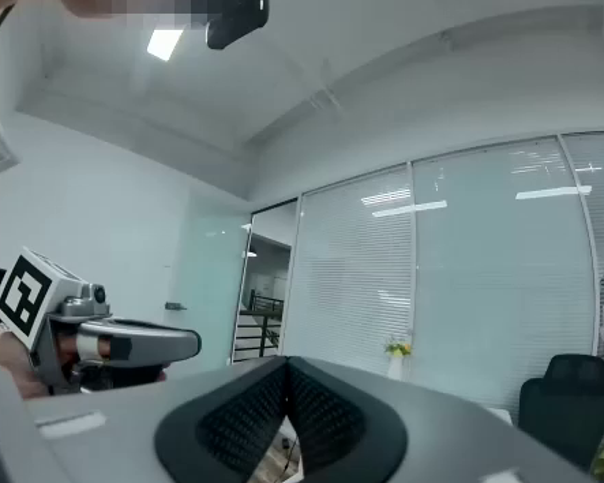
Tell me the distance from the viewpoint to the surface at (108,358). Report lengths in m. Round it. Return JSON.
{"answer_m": 0.1}
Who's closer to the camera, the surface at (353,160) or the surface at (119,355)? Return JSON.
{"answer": "surface at (119,355)"}
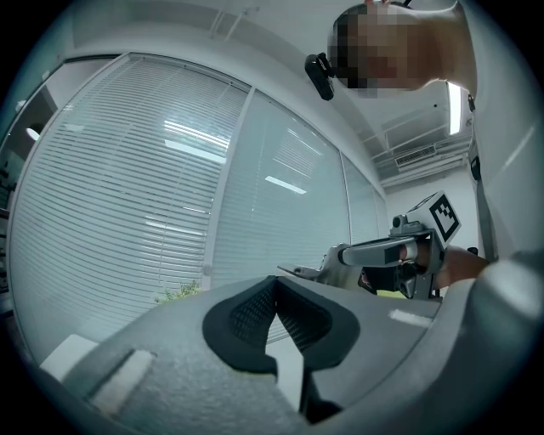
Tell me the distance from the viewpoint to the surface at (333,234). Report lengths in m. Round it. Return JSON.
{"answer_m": 0.9}
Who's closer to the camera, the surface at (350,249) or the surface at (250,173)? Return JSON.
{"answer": "surface at (350,249)"}
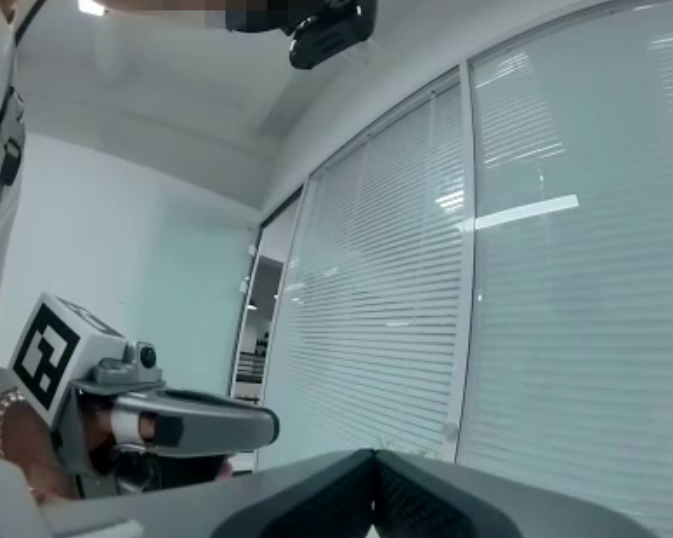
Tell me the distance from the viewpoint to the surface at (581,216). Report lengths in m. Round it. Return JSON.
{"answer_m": 0.4}
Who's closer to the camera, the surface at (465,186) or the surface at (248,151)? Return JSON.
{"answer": "surface at (465,186)"}
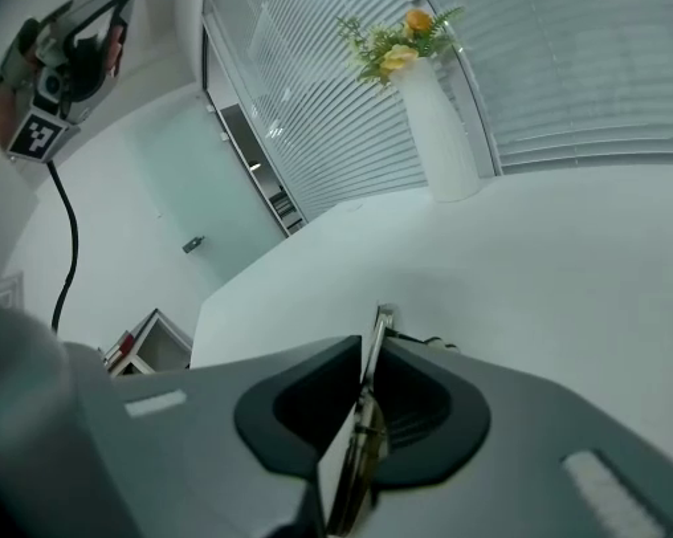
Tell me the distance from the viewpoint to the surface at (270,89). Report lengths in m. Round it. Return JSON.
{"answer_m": 0.7}
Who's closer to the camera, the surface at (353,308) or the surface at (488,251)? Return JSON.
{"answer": "surface at (488,251)"}
